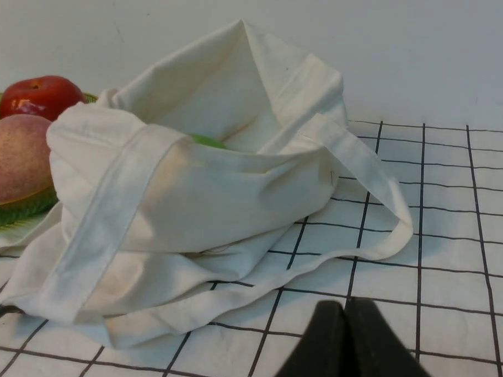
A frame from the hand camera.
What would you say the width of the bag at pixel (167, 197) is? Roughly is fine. roughly 23 centimetres
